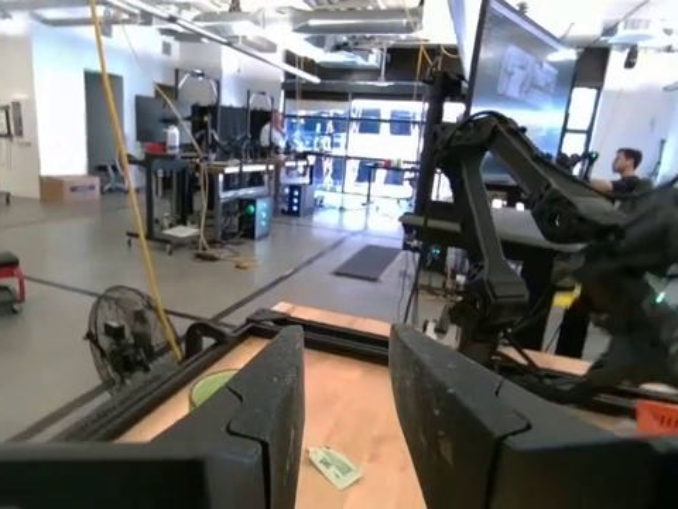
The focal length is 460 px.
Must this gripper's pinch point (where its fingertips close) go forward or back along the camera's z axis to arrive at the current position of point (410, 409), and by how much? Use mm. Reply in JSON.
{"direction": "back", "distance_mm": 17}

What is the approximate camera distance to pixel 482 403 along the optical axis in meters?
0.069

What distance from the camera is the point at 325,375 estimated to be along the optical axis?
2.201 feet

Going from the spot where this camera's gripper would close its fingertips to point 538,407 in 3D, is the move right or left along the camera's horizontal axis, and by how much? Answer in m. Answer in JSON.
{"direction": "right", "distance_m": 0.028}

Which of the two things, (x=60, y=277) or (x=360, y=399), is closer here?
(x=360, y=399)

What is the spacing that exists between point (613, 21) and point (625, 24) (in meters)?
0.165

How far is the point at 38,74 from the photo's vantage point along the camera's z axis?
5522 mm

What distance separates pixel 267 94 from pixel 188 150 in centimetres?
156.3

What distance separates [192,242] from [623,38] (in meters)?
5.013

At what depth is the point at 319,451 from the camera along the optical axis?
500mm

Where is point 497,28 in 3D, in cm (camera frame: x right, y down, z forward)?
(37.0, -52.8, 110.5)

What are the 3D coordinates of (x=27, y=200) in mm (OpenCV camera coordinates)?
(-4305, -753, 5955)

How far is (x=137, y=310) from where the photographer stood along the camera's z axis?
1.710 metres

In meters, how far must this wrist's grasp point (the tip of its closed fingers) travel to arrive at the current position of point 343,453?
0.440

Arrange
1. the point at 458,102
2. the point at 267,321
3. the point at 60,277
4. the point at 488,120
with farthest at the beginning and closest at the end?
the point at 60,277 > the point at 458,102 > the point at 267,321 > the point at 488,120

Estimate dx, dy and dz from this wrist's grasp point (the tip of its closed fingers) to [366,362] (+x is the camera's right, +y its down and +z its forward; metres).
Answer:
(0.041, 0.150, 0.615)

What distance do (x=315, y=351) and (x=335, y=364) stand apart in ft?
0.169

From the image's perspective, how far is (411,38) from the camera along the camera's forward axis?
5.623m

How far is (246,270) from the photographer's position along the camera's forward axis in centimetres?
422.1

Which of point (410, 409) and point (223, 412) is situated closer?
point (223, 412)

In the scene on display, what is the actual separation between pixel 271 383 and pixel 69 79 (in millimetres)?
7160

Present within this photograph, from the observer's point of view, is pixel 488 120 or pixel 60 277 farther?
pixel 60 277

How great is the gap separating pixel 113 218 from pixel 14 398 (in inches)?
159.78

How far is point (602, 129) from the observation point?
521.6cm

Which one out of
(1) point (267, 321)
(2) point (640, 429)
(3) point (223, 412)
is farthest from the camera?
(1) point (267, 321)

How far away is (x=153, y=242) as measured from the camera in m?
4.883

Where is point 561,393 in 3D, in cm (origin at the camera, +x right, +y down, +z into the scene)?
(30.6, 19.3, 65.5)
